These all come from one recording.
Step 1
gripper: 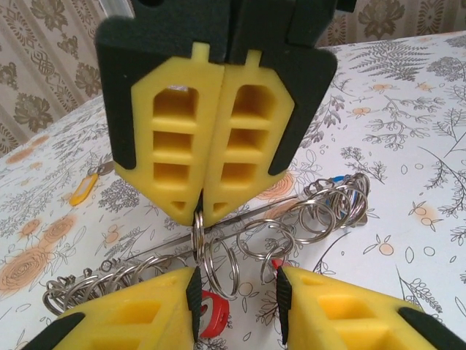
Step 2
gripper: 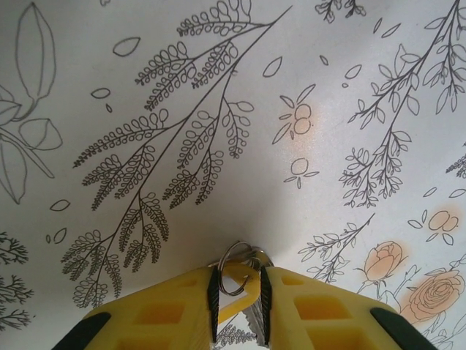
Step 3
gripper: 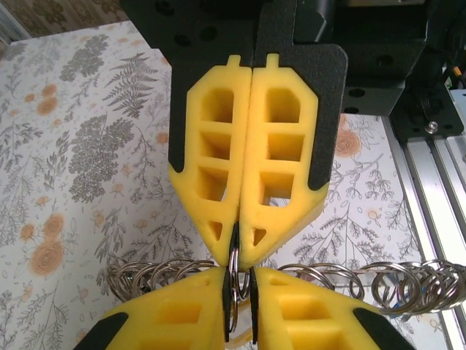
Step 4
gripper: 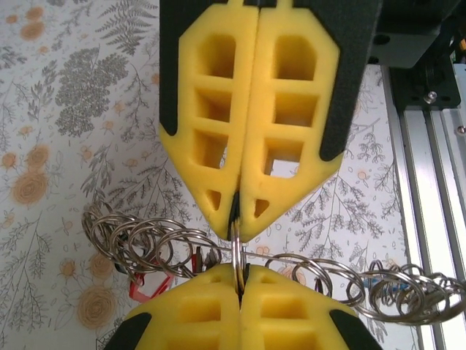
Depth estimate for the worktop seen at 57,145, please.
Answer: 14.6 inches
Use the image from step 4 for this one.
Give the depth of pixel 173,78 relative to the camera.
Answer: 3.0 inches
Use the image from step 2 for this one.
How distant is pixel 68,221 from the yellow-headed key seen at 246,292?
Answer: 2.5 inches
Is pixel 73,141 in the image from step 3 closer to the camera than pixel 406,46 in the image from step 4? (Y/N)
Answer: N
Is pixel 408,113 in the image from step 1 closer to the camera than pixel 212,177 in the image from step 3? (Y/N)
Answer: N
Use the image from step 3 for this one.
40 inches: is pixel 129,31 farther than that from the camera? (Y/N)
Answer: N
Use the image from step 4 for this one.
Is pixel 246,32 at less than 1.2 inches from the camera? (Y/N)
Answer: N
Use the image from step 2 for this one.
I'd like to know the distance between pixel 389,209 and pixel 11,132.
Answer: 4.7 inches
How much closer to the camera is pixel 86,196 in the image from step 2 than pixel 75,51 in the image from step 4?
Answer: 13.9 inches
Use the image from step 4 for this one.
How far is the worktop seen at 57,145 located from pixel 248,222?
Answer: 14.8 inches
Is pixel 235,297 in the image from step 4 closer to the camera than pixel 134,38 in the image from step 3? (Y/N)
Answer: Y
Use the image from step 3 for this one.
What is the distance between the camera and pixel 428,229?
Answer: 11.4 inches
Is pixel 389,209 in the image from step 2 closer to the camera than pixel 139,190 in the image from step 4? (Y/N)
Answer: Y
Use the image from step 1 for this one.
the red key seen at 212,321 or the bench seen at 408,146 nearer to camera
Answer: the red key
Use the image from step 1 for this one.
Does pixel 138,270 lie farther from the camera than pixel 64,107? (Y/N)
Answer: N
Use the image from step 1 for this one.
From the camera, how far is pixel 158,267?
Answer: 8.0 inches
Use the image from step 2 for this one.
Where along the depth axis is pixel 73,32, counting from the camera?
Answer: 2.6 inches
